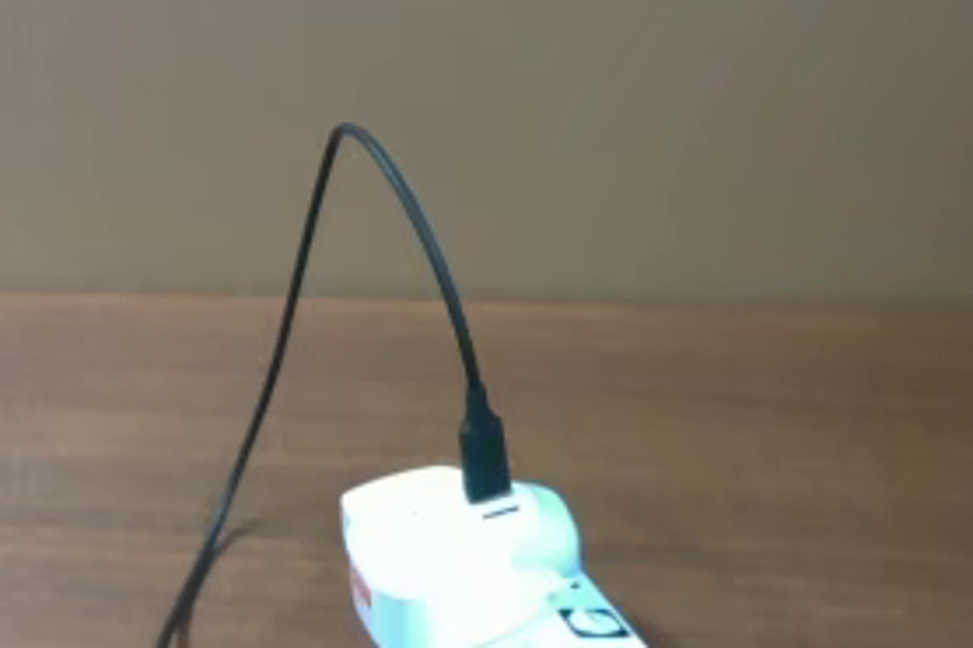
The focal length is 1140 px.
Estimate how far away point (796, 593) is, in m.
0.407
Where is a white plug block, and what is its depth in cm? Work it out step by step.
Position in the image: (460, 565)
Opposite edges: (351, 589), (567, 517)
Apparent size = sqrt((567 - 351)**2 + (589 - 517)**2) = 228 px
Real size ~ 7.0 cm
Depth = focal length * real size / apparent size = 1140 * 7.0 / 228 = 35.0 cm
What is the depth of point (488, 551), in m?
0.340
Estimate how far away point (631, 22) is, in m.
0.582
